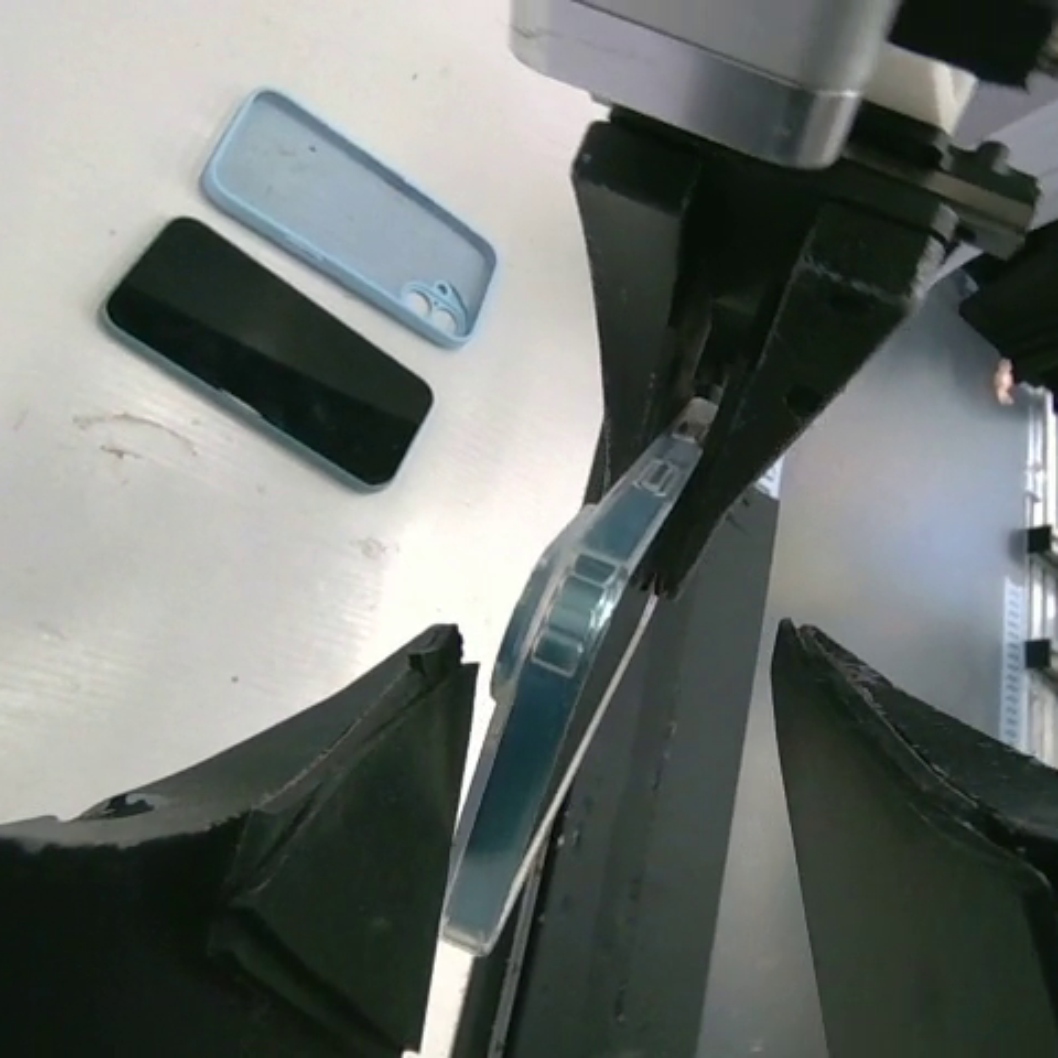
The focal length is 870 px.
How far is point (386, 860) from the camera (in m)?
0.096
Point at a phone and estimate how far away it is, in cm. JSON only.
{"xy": [199, 307], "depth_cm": 39.3}
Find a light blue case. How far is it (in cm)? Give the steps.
Position in the image: (298, 181)
Edge pixels: (224, 132), (484, 306)
Apparent span = sqrt((484 - 224)^2 + (306 - 132)^2) = 313 px
True span ≈ 15.4 cm
Distance from the camera = focal length * true span / apparent span = 870 * 15.4 / 313 = 42.8 cm
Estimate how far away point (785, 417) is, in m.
0.185
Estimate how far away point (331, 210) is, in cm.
44.5
